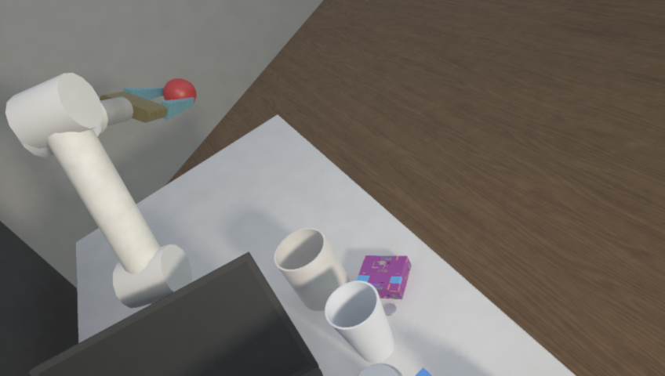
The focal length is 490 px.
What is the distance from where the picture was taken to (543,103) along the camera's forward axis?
7.718 ft

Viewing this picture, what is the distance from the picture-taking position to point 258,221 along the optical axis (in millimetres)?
1081

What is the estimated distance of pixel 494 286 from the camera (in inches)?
67.50

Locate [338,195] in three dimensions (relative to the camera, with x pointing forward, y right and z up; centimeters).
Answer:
(103.8, 1.2, -1.6)

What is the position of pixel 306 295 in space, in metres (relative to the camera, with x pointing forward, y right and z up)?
(0.801, -0.043, -0.176)

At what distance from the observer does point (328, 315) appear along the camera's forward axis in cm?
67.4

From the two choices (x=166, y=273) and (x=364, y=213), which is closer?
(x=166, y=273)

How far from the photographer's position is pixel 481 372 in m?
0.64

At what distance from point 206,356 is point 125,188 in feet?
0.91

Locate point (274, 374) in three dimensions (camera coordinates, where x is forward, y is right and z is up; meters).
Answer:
(0.722, -0.086, -0.275)

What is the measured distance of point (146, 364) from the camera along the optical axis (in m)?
0.69

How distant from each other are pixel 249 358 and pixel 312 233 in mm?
223

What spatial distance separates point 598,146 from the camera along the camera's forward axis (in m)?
2.01

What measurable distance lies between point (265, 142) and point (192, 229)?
32.1 cm

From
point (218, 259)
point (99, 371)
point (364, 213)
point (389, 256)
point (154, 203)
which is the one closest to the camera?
point (99, 371)

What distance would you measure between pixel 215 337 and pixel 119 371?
0.14 metres

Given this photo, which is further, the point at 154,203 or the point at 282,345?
the point at 154,203

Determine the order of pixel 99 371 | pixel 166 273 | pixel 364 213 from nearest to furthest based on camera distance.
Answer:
pixel 99 371 < pixel 166 273 < pixel 364 213

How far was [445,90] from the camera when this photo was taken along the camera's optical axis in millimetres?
2772

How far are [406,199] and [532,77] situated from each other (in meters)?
0.99

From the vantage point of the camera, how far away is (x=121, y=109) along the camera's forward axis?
862 mm

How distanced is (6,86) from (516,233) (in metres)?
2.48
